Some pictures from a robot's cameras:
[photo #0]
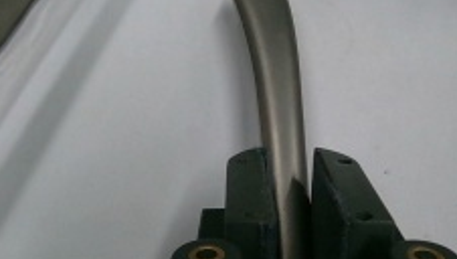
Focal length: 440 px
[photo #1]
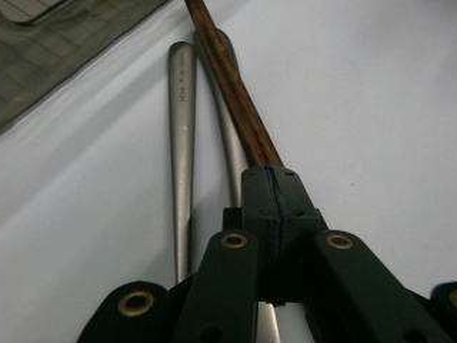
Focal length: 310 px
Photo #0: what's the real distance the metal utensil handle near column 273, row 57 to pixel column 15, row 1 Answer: Roughly 3.5 inches.
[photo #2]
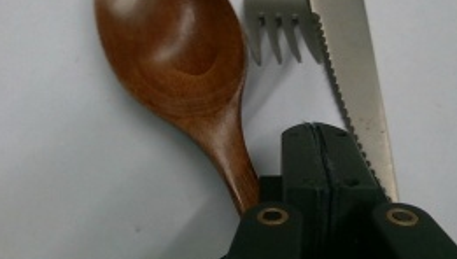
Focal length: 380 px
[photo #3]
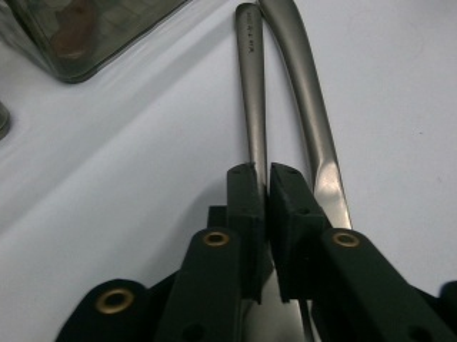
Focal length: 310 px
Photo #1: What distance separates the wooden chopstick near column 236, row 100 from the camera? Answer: It's 5.2 inches away.
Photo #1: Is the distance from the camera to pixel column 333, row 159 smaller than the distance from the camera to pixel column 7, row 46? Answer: no
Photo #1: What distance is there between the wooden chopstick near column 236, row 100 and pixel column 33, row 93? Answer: Straight line: 3.3 inches.
